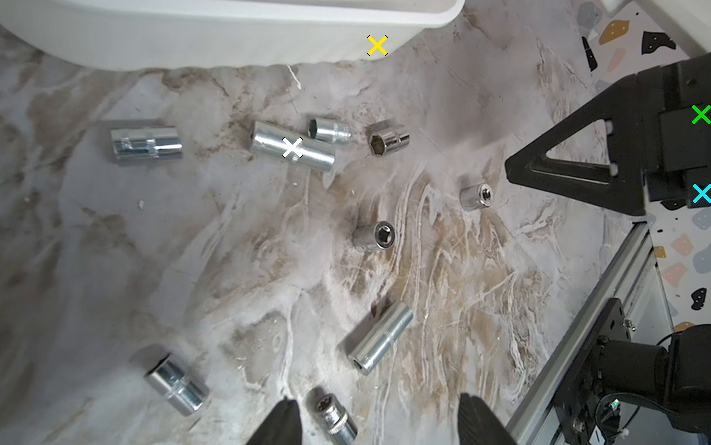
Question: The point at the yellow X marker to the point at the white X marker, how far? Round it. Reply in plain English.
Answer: Straight-line distance, the point at the yellow X marker to the point at the white X marker: 3 inches.

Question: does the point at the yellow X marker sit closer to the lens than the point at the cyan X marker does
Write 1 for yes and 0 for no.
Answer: 0

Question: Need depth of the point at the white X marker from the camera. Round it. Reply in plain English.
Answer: The picture puts the point at the white X marker at a depth of 7 inches.

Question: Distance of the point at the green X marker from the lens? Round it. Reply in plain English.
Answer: Seen from the camera, the point at the green X marker lies at a depth of 5 inches.

